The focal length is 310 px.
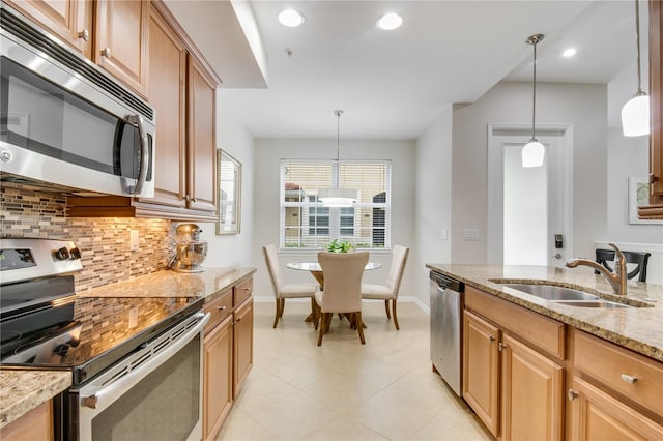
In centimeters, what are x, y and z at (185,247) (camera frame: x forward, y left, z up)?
(210, 99, -19)

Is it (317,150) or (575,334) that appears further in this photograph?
(317,150)

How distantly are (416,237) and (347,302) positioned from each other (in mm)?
2190

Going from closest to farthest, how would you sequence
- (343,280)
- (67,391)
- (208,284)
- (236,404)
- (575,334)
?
(67,391) → (575,334) → (208,284) → (236,404) → (343,280)

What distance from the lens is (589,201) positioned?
3.46 metres

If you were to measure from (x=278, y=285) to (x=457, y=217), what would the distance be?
2237mm

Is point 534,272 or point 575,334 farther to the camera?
point 534,272

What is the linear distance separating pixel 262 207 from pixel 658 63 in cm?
451

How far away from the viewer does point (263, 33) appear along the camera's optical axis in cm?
226

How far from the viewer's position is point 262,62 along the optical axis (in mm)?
2299

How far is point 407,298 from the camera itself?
500cm

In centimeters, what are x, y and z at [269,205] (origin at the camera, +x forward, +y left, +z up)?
(500, 100, 24)

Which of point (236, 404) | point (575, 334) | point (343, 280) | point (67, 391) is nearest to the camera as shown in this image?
point (67, 391)

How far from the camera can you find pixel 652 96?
116 cm

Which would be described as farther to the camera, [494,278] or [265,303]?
[265,303]

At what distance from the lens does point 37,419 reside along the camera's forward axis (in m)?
0.65

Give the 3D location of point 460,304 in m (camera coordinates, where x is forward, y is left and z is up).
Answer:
(2.06, -0.86, -0.56)

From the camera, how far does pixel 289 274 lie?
495 centimetres

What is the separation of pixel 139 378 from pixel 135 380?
22 mm

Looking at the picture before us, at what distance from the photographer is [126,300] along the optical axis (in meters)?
1.32

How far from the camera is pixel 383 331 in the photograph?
3.53 metres

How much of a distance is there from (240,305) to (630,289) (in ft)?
7.30

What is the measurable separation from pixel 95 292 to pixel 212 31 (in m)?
1.50
